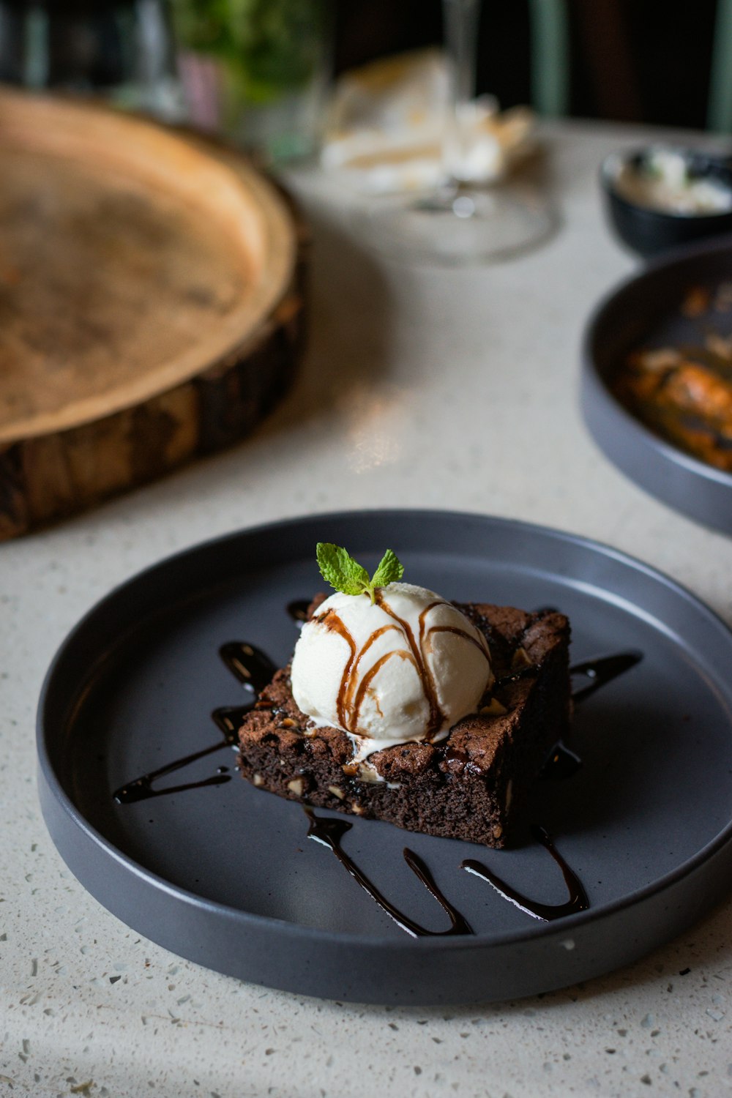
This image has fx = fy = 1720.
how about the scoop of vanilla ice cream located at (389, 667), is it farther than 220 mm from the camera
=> yes
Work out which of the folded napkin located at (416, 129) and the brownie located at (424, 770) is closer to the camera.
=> the brownie
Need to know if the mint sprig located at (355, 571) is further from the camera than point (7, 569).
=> no
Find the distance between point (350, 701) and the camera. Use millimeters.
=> 510 mm
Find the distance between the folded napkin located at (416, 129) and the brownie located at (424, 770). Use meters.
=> 0.521 m
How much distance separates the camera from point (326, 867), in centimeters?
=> 51.1 cm
